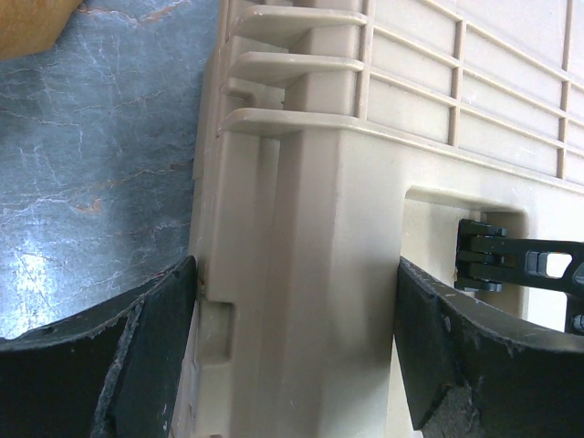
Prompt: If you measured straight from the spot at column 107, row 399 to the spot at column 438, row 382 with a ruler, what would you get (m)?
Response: About 0.081 metres.

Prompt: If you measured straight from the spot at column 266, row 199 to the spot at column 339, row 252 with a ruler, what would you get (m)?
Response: About 0.035 metres.

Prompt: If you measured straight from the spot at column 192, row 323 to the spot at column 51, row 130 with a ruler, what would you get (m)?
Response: About 0.213 metres.

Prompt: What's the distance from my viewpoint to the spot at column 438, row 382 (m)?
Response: About 0.095 metres.

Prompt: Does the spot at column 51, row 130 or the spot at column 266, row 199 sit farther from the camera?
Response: The spot at column 51, row 130.

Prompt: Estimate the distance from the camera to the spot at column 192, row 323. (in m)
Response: About 0.136 metres.

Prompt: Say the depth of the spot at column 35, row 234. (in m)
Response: About 0.254 metres.

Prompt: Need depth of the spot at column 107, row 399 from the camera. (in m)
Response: About 0.077 metres.

